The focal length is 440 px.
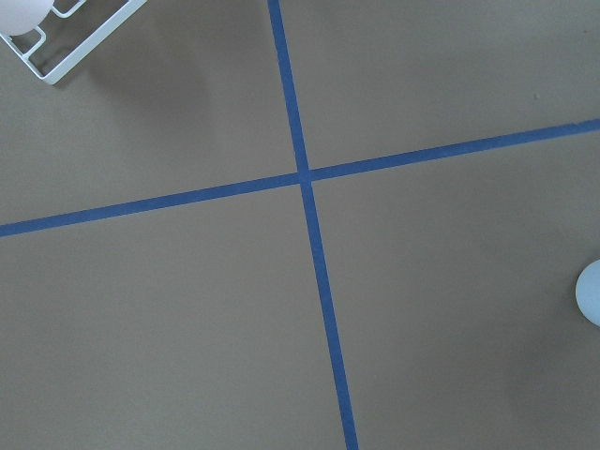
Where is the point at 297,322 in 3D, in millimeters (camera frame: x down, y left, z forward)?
(80, 2, 368)

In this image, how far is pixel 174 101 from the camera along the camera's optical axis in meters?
0.375

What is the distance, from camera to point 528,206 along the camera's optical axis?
0.365 metres

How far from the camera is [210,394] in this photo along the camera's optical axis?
0.368 metres

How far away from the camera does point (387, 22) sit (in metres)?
0.372

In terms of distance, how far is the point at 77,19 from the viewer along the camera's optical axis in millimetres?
376

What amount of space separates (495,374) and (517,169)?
0.173 meters

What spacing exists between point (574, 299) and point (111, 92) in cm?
43.0

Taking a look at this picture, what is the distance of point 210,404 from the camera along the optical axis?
1.207ft

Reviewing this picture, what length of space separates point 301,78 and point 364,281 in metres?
0.181

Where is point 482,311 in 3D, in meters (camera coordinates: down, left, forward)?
(0.070, -0.152, 0.364)

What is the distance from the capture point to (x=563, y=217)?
364 millimetres

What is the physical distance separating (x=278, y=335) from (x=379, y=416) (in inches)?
4.24

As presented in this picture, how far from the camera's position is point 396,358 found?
365mm

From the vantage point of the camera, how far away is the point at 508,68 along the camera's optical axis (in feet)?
1.209

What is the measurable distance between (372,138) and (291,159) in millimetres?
72

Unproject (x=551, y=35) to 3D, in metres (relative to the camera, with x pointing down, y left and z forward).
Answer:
(-0.163, -0.213, 0.368)

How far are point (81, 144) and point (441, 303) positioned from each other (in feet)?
1.101
